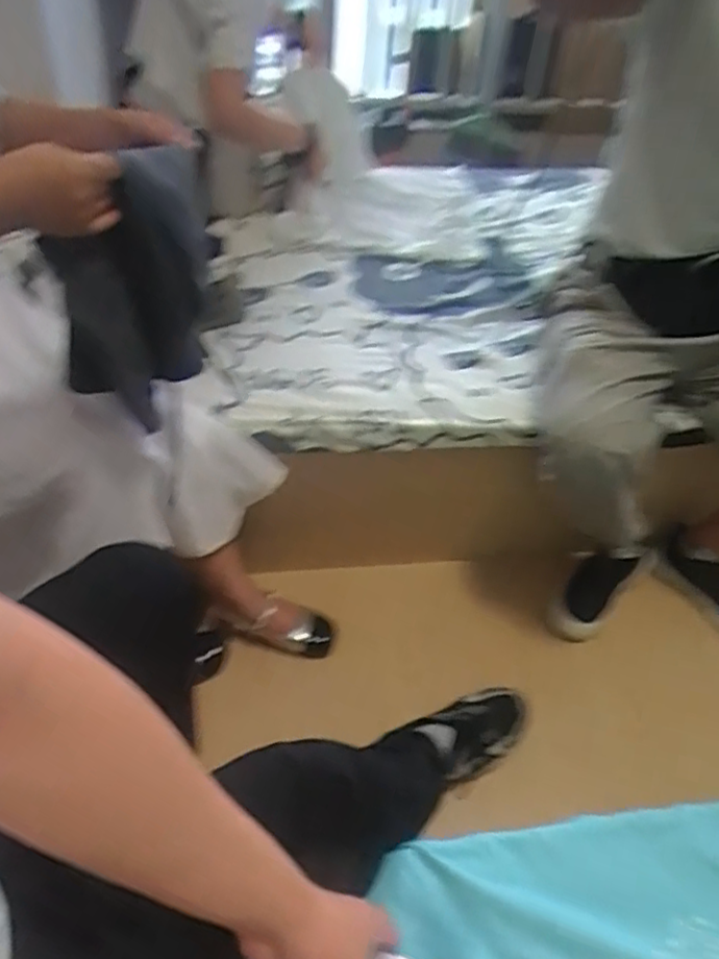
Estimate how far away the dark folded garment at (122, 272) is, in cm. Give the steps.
Opposite edges: (118, 153), (156, 431)
Actual span ≈ 31.1 cm
Apparent span = √((156 − 118)² + (431 − 153)²) = 281 px
Focal length ≈ 690 px
Distance from the camera = focal length × actual span ÷ apparent span = 690 × 31.1 ÷ 281 = 76.4 cm
